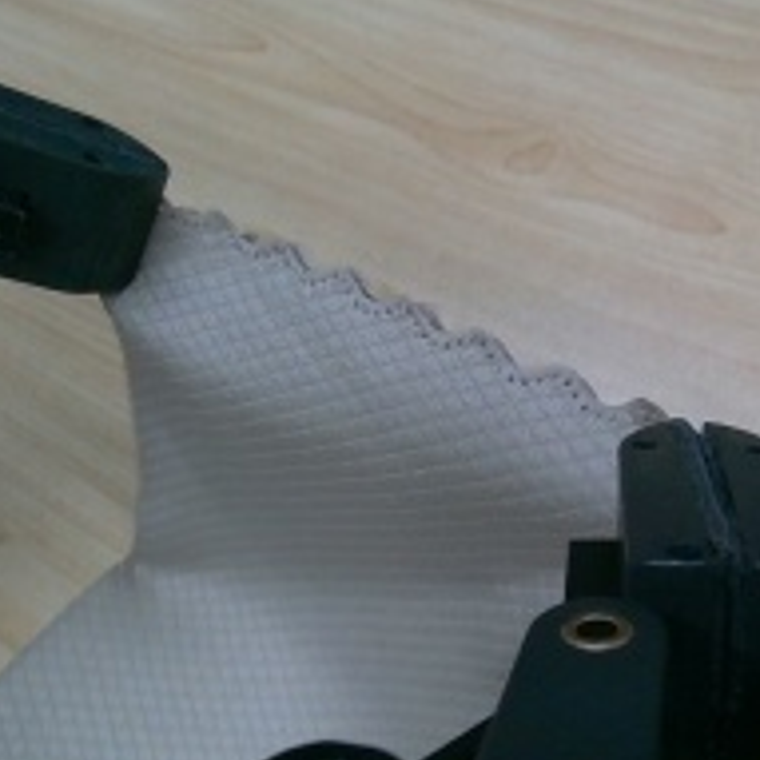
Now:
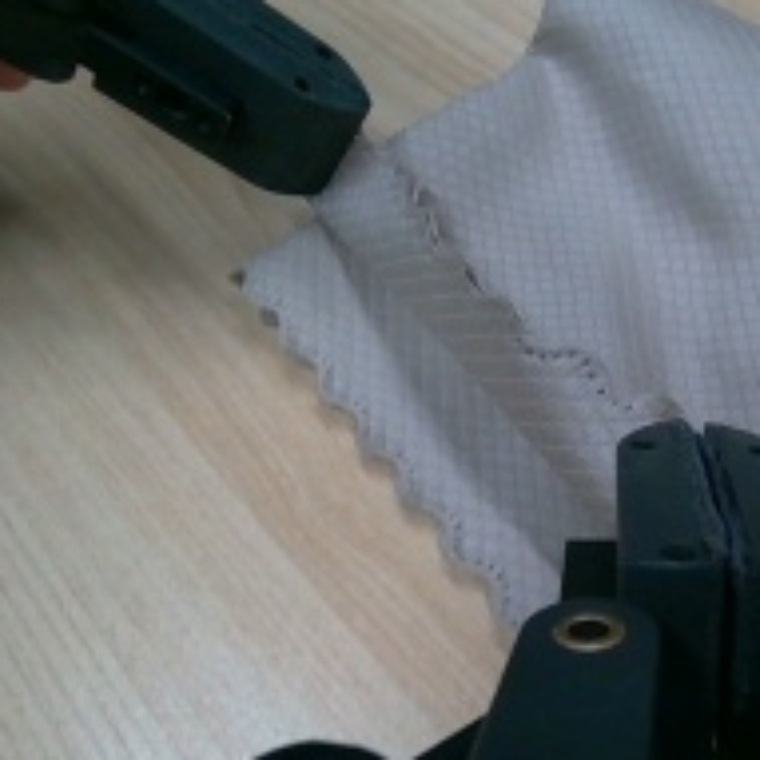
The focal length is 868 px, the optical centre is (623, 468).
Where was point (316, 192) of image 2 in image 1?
moved
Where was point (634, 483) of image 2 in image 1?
on the gripper
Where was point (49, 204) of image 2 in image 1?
out of view
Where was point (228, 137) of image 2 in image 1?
moved
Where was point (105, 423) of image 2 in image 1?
out of view
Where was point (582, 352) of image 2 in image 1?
moved
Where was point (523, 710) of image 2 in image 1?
on the gripper
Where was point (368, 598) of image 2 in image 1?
out of view
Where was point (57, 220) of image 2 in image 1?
out of view
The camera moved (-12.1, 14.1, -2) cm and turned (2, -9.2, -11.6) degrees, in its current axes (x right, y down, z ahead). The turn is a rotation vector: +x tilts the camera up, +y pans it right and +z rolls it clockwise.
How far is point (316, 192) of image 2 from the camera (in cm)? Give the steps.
In image 1: it moved, so can't triangulate
Depth ≈ 16.3 cm
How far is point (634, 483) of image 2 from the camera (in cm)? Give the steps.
In image 1: it moves with the camera, so can't triangulate
Depth ≈ 8.8 cm
